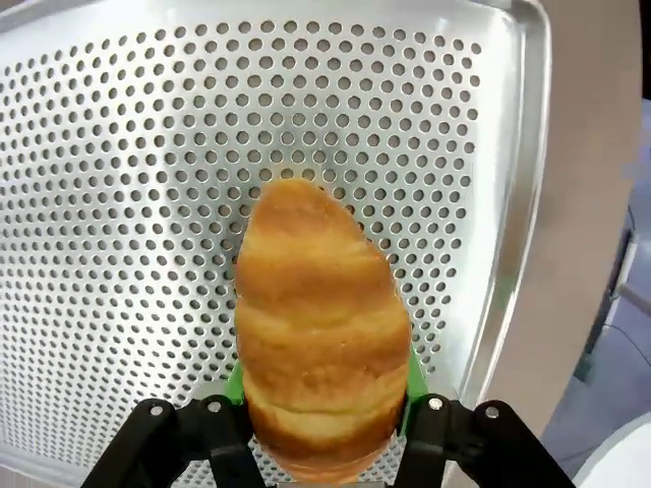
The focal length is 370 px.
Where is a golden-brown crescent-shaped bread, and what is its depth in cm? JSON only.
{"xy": [321, 319], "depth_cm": 9.5}
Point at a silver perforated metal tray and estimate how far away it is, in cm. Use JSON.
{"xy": [150, 114], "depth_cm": 12.1}
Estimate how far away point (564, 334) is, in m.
0.185
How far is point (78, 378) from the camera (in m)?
0.164
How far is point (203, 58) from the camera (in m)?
0.116
